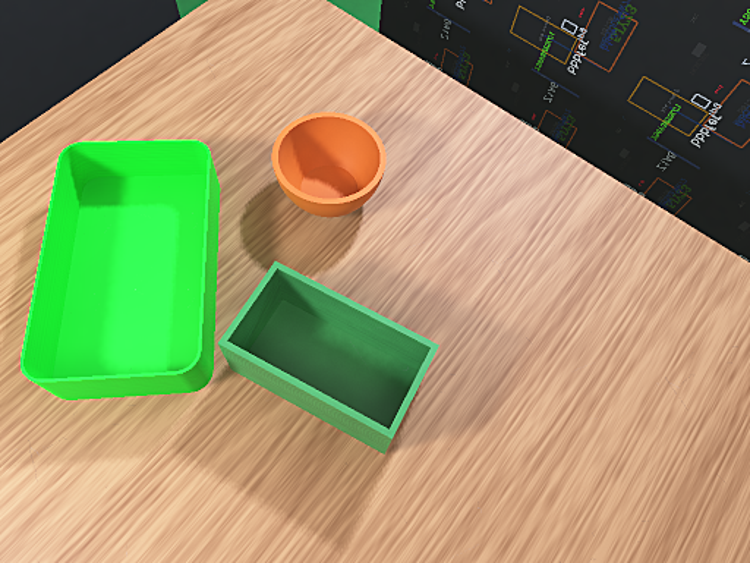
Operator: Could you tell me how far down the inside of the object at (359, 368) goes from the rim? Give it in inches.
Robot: 1.9
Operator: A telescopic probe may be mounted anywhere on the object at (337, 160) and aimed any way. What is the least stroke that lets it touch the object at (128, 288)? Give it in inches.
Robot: 1.7
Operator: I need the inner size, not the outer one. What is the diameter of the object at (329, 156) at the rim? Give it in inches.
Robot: 2.9
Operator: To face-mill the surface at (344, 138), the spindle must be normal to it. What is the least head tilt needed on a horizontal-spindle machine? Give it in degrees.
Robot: 18
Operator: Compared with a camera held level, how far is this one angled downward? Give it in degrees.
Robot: 64
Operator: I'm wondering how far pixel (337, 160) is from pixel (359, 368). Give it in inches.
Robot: 6.8
